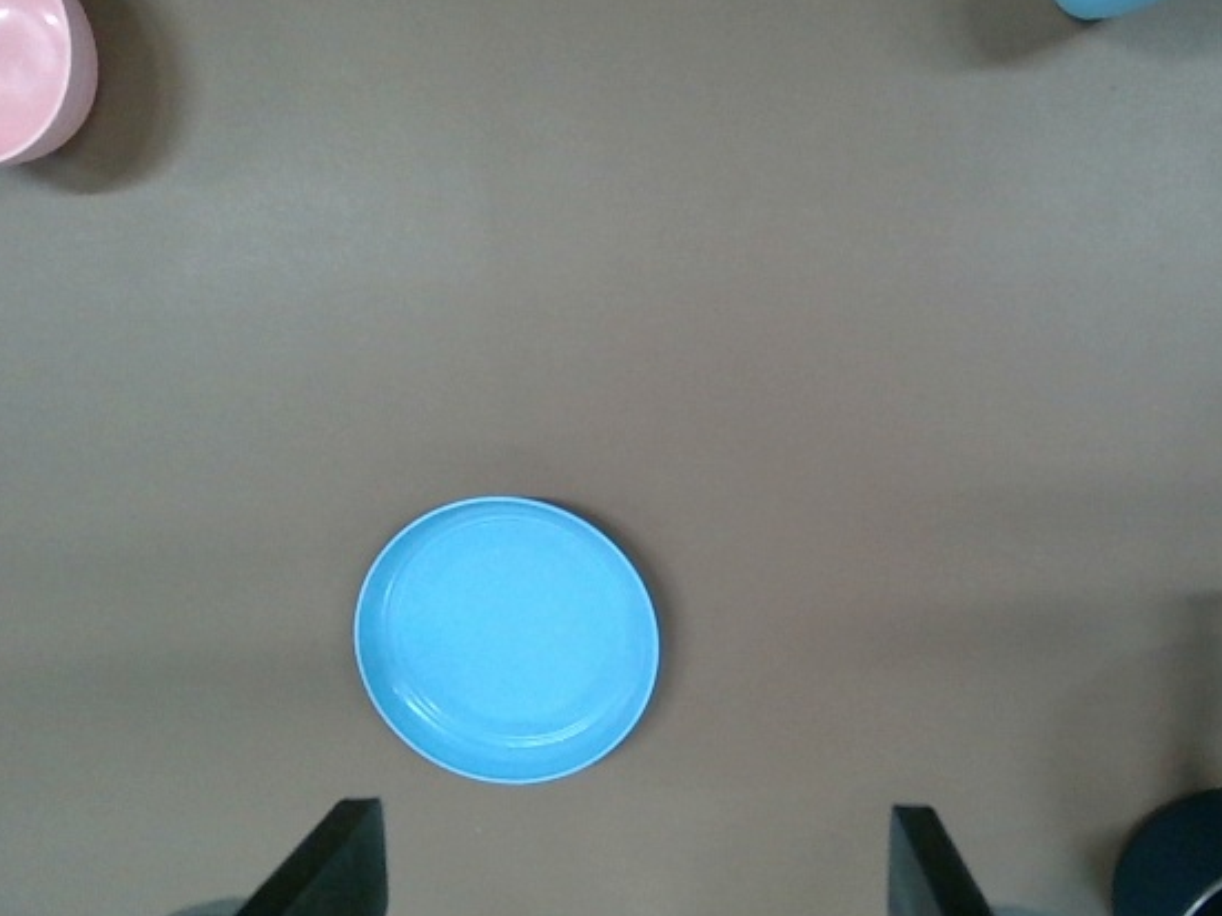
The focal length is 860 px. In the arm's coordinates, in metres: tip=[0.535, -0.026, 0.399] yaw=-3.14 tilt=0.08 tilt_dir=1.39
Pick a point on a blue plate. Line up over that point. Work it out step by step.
Blue plate: pixel (506, 622)
Spot straight below the gripper: (688, 485)
Offset right in the picture ≈ -0.123 m
Offset up in the picture ≈ -0.092 m
Picture right, in the arm's axes = (cos(yaw), sin(yaw)) = (cos(-3.14), sin(-3.14)) = (-1.000, -0.002)
Picture up, in the arm's axes = (-sin(yaw), cos(yaw)) = (0.002, -1.000)
Move = offset right × picture right + offset up × picture up = -0.123 × (-1.000, -0.002) + (-0.092) × (0.002, -1.000) = (0.123, 0.092) m
Goal = tip + move = (0.535, -0.026) + (0.123, 0.092) = (0.658, 0.066) m
Distance to move = √(0.123² + 0.092²) = 0.154 m
Lined up before moving (within 0.02 m)? 0.154 ≥ 0.02, so no
